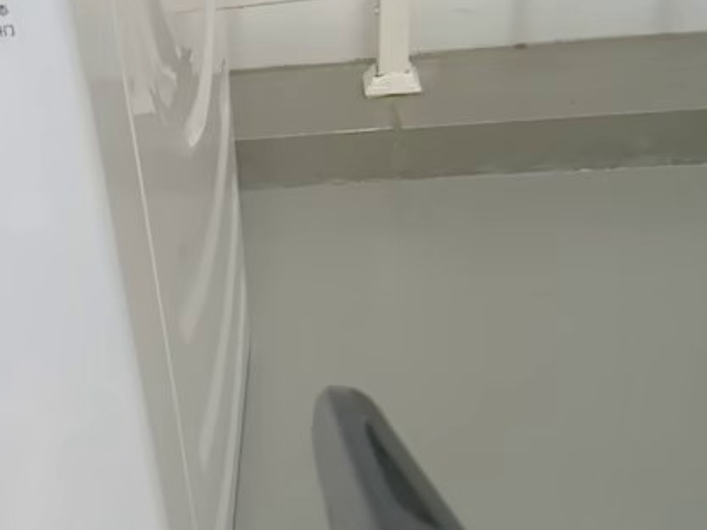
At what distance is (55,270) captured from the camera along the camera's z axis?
0.991 feet

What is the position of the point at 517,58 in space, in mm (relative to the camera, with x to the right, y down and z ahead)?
(225, -297, 1360)

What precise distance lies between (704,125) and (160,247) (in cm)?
96.8

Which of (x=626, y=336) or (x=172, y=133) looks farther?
(x=626, y=336)

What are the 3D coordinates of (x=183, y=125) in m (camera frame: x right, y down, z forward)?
(-0.094, -0.078, 0.465)

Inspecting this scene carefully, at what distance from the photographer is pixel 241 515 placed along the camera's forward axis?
0.686 m

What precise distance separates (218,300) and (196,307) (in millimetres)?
126

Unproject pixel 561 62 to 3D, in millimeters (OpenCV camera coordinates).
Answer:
(282, -286, 1348)

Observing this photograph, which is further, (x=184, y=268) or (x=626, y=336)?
(x=626, y=336)

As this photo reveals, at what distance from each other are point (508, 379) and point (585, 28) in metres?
0.734

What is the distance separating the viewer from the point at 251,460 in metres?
0.740

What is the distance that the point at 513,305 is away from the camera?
954 millimetres

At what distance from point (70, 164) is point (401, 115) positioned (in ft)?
3.114

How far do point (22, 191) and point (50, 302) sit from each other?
48 mm

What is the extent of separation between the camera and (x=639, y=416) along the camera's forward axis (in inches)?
31.89

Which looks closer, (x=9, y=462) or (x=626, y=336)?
(x=9, y=462)

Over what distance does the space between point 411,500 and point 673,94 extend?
1.218 metres

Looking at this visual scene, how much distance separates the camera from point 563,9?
1.381 m

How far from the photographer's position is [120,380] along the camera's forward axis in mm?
333

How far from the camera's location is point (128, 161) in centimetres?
32.1

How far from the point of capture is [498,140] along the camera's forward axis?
1.184 meters

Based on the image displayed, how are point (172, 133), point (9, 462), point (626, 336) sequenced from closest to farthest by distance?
point (9, 462), point (172, 133), point (626, 336)

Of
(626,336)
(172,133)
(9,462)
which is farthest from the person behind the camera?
(626,336)
